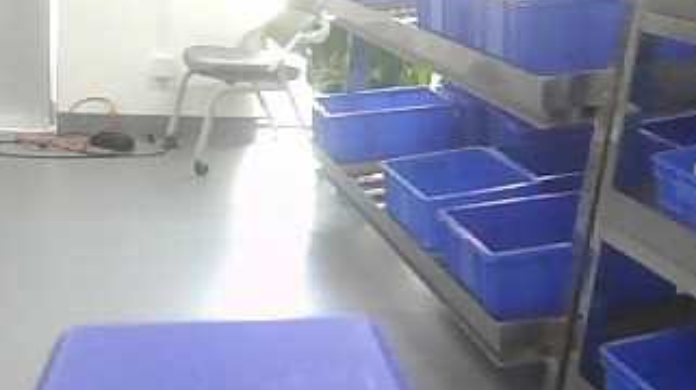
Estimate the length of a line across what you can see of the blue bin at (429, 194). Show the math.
Physical span ≈ 33.6 cm
Edges: (393, 216), (498, 154)
Span in the image = √((498 − 393)² + (216 − 154)²) = 122 px
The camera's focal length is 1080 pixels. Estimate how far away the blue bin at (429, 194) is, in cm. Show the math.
Depth = focal length × physical span / span in the image = 1080 × 33.6 / 122 = 297.4 cm
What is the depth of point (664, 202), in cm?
190.8
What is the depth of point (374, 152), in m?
3.514
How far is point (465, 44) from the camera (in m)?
2.507
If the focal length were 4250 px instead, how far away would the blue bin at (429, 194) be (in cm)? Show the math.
Depth = focal length × physical span / span in the image = 4250 × 33.6 / 122 = 1170.5 cm
